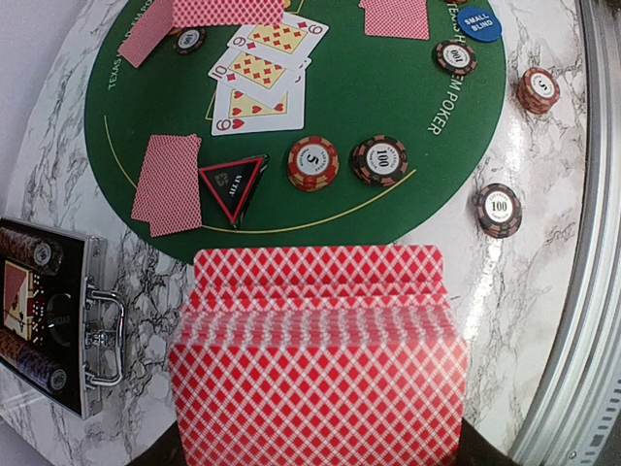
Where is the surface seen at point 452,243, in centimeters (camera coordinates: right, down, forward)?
(11.3, 0.3, 25.6)

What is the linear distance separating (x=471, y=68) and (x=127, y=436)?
0.528 meters

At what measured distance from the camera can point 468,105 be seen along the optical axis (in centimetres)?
25.7

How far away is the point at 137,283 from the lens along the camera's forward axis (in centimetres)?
29.2

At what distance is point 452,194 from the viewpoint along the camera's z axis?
25.6 cm

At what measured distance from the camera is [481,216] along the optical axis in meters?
0.241

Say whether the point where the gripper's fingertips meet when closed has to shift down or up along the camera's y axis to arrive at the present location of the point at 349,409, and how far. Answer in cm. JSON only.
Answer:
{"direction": "up", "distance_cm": 2.0}

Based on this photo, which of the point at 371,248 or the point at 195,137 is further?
the point at 195,137

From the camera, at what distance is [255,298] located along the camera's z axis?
0.238 ft

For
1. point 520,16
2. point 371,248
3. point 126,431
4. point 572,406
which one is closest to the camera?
point 371,248

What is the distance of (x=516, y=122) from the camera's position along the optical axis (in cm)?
25.2

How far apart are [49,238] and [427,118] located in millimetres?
409

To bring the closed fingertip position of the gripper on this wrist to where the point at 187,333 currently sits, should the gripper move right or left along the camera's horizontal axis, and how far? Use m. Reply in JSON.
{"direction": "left", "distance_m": 0.028}

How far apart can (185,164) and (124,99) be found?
0.446 ft

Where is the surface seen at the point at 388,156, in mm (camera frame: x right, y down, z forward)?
(57, -66, 250)

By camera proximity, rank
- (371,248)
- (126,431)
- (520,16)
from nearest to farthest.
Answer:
(371,248) < (520,16) < (126,431)

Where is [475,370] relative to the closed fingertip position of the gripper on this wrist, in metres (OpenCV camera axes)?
(0.138, 0.061, 0.154)

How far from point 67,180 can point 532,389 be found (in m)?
0.551

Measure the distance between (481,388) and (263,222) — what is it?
0.243 m

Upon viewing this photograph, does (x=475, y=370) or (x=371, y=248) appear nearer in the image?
(x=371, y=248)

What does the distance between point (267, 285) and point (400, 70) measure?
0.267 metres

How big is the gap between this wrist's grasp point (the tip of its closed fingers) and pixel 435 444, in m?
0.043

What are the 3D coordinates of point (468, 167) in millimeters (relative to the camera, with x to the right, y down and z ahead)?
(129, -61, 255)

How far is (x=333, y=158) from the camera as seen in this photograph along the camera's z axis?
10.12 inches

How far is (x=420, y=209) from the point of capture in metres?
0.259

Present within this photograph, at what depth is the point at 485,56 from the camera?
0.256 m

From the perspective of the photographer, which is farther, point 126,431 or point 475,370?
point 126,431
